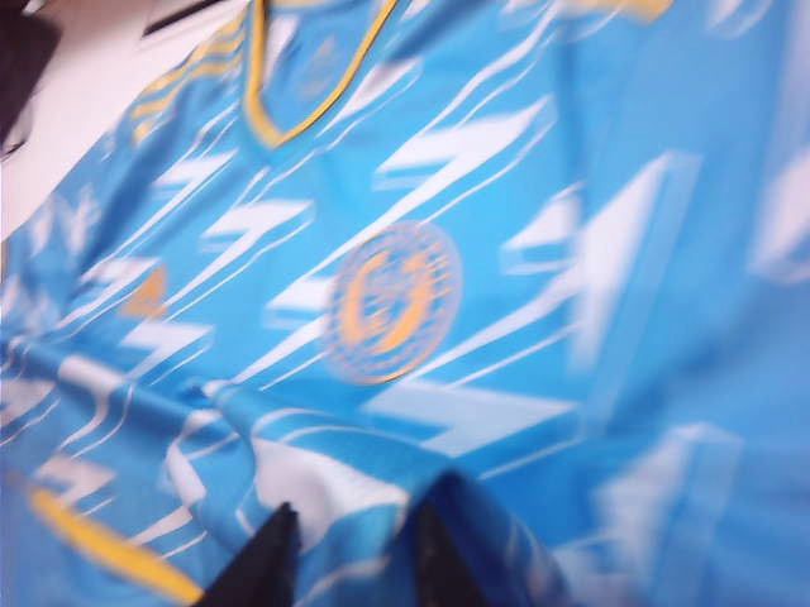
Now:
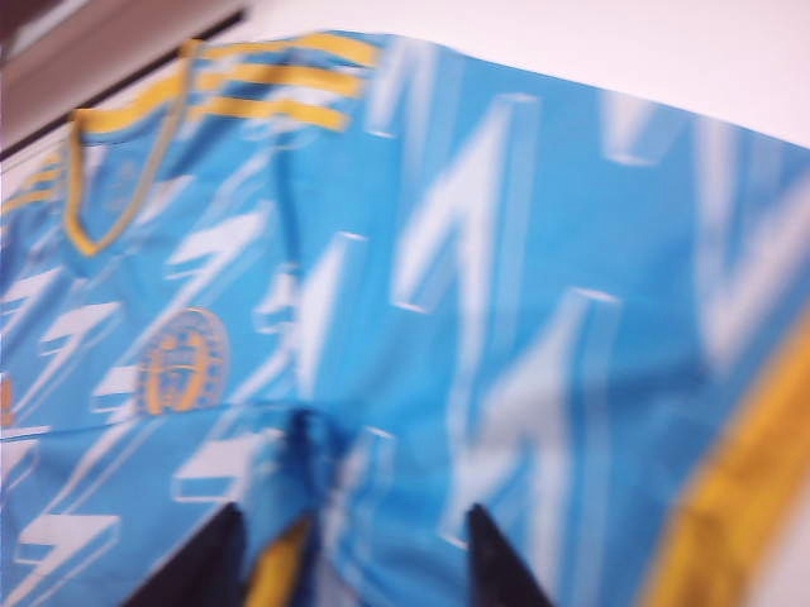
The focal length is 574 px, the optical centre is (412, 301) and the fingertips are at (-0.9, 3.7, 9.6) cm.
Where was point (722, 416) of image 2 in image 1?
out of view
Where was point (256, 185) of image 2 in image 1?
[519, 81]
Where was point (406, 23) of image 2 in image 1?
out of view
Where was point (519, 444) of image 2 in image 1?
out of view
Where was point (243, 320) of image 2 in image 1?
[489, 251]
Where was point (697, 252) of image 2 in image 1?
out of view
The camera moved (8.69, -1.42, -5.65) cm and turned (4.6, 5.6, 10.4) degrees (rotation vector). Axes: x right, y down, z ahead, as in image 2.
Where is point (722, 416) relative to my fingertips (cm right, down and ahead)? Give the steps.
In image 1: out of view, so can't triangulate
Depth by eye ≈ 16.9 cm
Right of the camera = (x − centre x) × depth ÷ focal length = (722 − 412) × 16.9 ÷ 574 = 9.1 cm
Down from the camera = (y − centre y) × depth ÷ focal length = (416 − 301) × 16.9 ÷ 574 = 3.4 cm
Offset = (right, down, depth) − fingertips = (9.1, 3.4, 16.9) − (-0.9, 3.7, 9.6) = (10.0, -0.3, 7.3) cm
If I closed now, would that point be between the fingertips? no
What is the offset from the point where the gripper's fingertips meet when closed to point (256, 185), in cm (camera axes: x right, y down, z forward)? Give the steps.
In image 1: (519, 81)
Lens distortion: small
Corrected for the turn = (519, 81) rotated by (-4.6, -5.6, -10.4) degrees = (424, 124)
Parallax in x = 424 − 256 = 168 px
Pixels from centre = 424 − 412 = 12 px
Depth = (focal length × move right − pixels from centre × move ahead) ÷ parallax = (574 × 8.69 − 12 × (-5.65)) ÷ 168 = (4988.06 − (-67.8)) ÷ 168 = 5055.86 ÷ 168 = 30.1 cm
Right of the camera = (x − centre x) × depth ÷ focal length = (256 − 412) × 30.1 ÷ 574 = -8.2 cm
Down from the camera = (y − centre y) × depth ÷ focal length = (185 − 301) × 30.1 ÷ 574 = -6.1 cm
Offset = (right, down, depth) − fingertips = (-8.2, -6.1, 30.1) − (-0.9, 3.7, 9.6) = (-7.3, -9.8, 20.5) cm
If I closed now, would that point be between the fingertips? no
